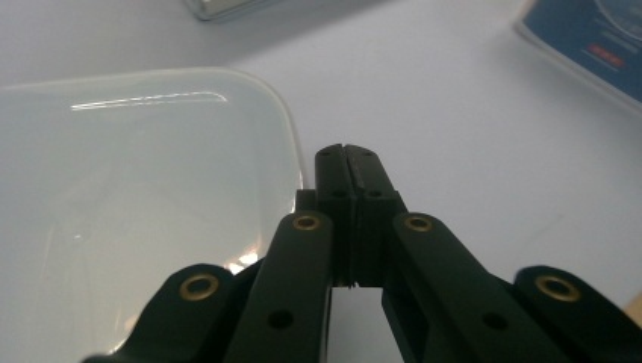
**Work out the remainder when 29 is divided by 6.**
5

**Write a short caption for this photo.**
Black gripper above a white surface

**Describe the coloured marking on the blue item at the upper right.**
a small red marking

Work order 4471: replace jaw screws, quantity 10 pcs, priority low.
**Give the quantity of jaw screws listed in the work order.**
10 pcs

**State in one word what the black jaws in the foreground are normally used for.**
gripping

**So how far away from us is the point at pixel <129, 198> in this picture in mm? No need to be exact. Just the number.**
159

